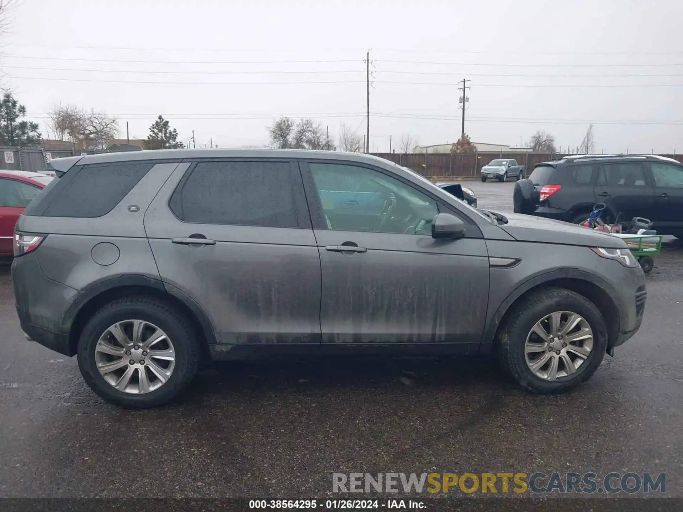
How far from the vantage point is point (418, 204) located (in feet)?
12.5

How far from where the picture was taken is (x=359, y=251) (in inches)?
143

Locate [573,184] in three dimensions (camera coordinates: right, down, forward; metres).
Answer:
(4.18, -1.29, 9.38)

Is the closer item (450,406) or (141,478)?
(141,478)

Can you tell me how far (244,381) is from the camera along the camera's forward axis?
13.8 feet

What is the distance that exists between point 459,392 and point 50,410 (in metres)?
2.99

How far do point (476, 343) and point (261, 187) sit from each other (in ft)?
6.39

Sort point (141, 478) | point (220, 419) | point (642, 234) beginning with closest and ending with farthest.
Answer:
point (141, 478) → point (220, 419) → point (642, 234)

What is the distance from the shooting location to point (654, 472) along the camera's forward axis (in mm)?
2947

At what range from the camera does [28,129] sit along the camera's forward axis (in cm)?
3600

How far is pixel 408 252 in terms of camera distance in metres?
3.68

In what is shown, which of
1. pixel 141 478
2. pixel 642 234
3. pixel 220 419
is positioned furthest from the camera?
pixel 642 234

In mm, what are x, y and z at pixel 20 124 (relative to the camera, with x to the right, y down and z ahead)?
(-21811, -8930, 35375)

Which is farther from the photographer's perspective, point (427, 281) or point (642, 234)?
point (642, 234)

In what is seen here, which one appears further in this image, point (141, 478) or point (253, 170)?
point (253, 170)

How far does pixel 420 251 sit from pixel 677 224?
8243 mm

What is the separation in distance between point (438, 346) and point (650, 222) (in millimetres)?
6640

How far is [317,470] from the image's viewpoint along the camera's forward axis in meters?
2.97

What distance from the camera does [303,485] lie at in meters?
2.84

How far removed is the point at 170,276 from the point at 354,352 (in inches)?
55.1

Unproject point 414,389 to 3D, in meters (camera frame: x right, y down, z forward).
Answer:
(0.57, 1.03, 4.03)

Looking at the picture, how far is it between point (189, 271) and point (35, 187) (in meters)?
6.16

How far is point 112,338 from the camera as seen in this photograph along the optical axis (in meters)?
3.64
